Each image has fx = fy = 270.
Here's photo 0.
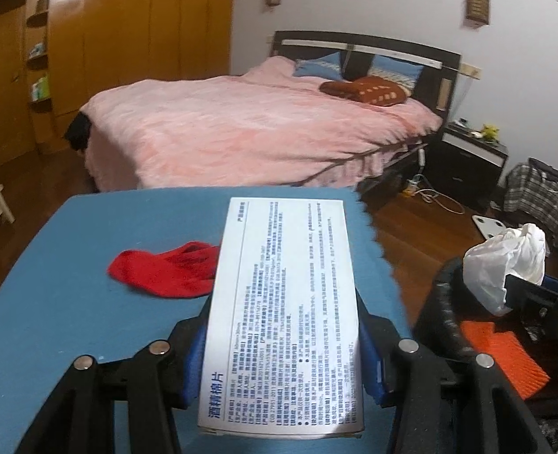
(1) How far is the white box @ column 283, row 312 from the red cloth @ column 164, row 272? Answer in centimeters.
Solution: 24.5 cm
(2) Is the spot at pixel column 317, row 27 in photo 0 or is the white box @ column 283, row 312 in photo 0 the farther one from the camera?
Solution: The spot at pixel column 317, row 27 in photo 0
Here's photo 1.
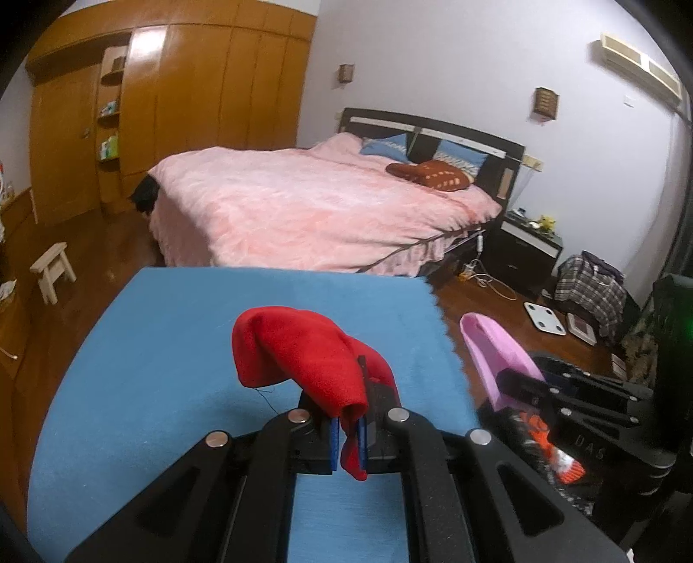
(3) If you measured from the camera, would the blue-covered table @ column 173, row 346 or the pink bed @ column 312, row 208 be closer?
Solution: The blue-covered table
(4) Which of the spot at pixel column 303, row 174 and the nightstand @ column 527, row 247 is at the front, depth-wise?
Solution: The spot at pixel column 303, row 174
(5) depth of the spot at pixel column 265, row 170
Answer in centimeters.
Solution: 111.4 cm
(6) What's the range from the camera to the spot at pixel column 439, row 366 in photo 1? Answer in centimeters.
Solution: 35.5 cm
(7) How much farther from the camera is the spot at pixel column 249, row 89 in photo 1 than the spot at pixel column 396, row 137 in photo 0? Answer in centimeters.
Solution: 107.4 cm
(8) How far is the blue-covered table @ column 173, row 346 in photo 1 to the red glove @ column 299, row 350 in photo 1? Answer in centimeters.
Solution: 30.3 cm
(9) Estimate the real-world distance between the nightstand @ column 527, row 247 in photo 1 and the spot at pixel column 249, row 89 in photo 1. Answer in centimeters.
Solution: 320.7 cm
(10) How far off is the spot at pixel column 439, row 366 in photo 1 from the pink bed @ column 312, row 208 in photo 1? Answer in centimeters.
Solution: 55.0 cm
